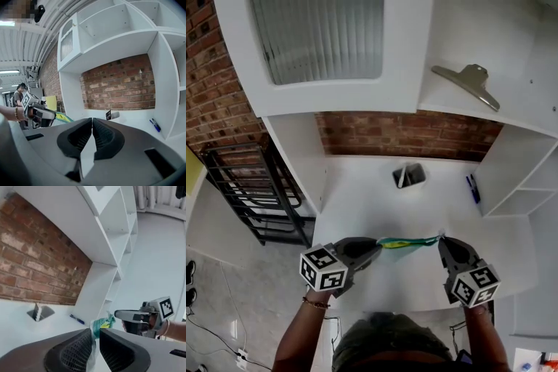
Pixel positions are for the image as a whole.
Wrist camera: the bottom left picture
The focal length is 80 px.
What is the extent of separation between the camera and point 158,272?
0.83 m

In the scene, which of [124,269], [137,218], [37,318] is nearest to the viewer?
[37,318]

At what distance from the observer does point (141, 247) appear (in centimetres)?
101.7

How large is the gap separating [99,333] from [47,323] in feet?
1.36

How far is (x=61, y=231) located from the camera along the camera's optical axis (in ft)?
1.59

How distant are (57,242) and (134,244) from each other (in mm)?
851

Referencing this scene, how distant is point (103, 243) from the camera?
39.7cm

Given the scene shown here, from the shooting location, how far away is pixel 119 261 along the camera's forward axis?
59.8 cm

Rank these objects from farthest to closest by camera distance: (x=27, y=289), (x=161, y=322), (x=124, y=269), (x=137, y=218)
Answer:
(x=137, y=218) > (x=124, y=269) > (x=27, y=289) > (x=161, y=322)

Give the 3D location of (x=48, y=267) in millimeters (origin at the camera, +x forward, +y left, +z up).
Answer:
(486, 284, 77)

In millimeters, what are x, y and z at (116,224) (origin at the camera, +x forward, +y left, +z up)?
(597, -188, 451)

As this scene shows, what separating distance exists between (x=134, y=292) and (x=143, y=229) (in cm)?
105.4

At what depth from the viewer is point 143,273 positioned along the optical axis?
908 millimetres

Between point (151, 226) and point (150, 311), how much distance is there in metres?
1.50

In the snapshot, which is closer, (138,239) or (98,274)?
(98,274)

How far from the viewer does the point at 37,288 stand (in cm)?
45.2

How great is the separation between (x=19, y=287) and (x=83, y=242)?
44.2 centimetres

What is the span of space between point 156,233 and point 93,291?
1.31 m

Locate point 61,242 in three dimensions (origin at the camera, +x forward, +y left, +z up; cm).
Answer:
(51.2, 20.7, 25.2)

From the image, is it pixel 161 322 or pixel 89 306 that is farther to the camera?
pixel 89 306

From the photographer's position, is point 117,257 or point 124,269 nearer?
point 117,257

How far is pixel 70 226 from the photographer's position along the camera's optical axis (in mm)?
359

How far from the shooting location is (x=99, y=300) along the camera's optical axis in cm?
58.3
